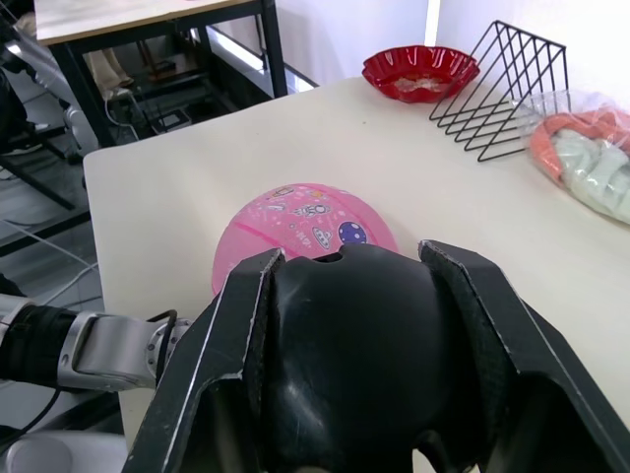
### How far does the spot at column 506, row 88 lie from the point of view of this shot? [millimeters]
778 mm

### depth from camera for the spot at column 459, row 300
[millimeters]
74 mm

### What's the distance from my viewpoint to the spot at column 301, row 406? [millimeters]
62 mm

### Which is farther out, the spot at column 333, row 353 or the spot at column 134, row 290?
The spot at column 134, row 290

